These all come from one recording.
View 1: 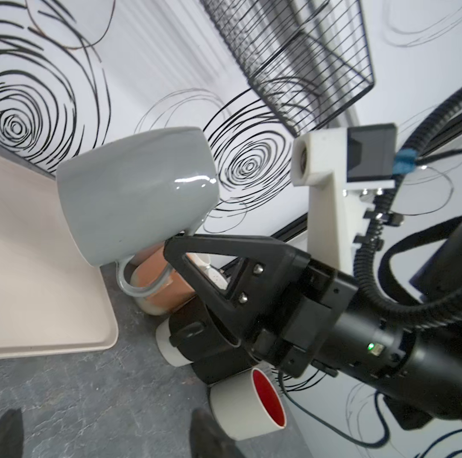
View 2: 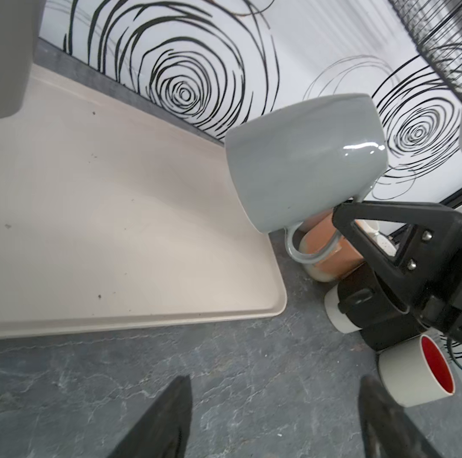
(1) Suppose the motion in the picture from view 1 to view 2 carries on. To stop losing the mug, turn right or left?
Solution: right
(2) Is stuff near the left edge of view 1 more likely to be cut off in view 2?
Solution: no
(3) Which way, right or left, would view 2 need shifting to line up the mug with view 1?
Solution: left
